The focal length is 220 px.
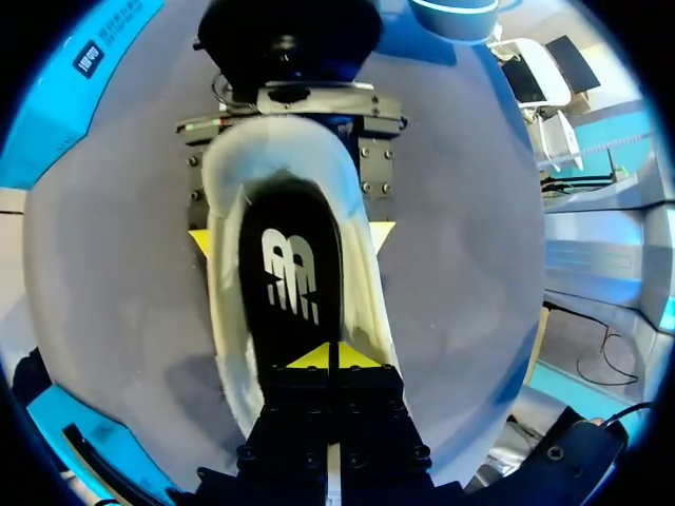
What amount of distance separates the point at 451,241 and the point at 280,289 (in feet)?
0.519

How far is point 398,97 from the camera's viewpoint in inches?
6.77

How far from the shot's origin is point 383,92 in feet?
0.555

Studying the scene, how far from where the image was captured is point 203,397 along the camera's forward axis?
0.158 metres

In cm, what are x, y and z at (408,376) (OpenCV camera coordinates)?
(7.3, 11.8, 19.1)

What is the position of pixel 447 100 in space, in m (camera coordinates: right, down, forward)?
(0.128, -0.179, 0.182)

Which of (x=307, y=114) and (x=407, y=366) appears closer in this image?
(x=307, y=114)

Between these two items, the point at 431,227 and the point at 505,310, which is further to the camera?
the point at 505,310

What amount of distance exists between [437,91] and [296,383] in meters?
0.289

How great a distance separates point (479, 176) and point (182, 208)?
28.7 cm

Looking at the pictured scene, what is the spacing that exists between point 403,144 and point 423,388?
245 millimetres

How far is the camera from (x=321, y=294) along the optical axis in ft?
0.413

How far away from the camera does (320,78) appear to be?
0.285 ft

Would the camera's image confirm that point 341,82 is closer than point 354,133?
Yes

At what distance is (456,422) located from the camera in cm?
21.5

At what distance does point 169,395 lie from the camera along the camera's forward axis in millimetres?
151

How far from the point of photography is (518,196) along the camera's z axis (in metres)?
0.206
